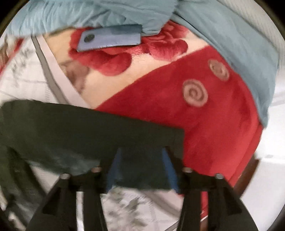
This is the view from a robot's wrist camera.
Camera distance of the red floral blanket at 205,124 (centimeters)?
15.3 cm
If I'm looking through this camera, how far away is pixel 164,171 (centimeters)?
12.1 cm
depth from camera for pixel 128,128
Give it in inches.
5.0 in
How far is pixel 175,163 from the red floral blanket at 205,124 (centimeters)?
9.9 cm
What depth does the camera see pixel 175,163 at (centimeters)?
8.9 cm
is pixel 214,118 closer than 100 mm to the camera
no
